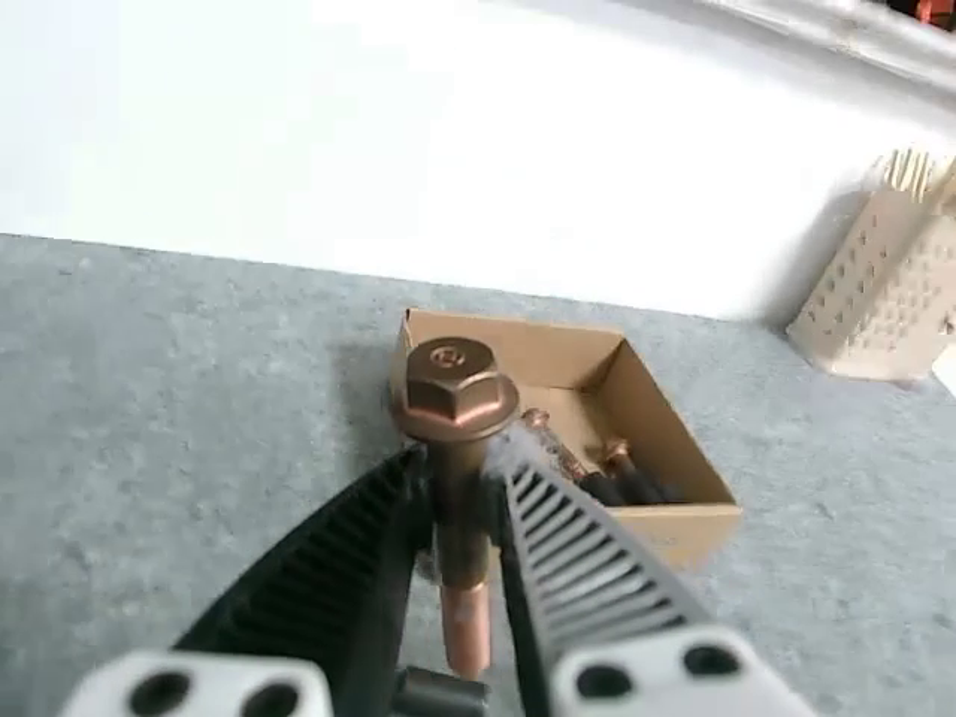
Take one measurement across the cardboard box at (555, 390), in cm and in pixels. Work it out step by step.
Real size ≈ 19.7 cm
Edge pixels: (436, 312), (740, 511)
Size in pixels = √((740 − 436)² + (511 − 312)²) = 363 px
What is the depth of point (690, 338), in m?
0.598
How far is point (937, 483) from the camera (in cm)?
52.9
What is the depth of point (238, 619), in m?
0.087
